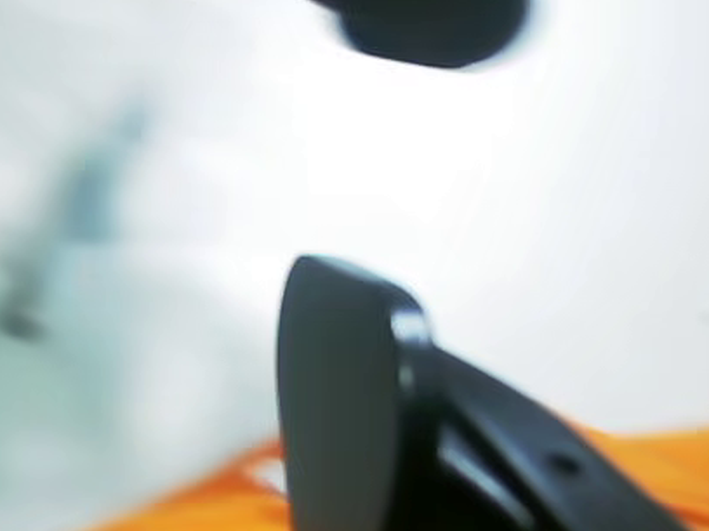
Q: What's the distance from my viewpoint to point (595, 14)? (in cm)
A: About 37.6 cm
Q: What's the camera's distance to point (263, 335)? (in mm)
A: About 287 mm
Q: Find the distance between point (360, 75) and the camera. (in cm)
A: About 34.3 cm
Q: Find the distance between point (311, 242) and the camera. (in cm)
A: About 30.7 cm
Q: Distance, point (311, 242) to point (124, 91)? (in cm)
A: About 8.3 cm
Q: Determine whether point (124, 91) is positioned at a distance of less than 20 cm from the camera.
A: No
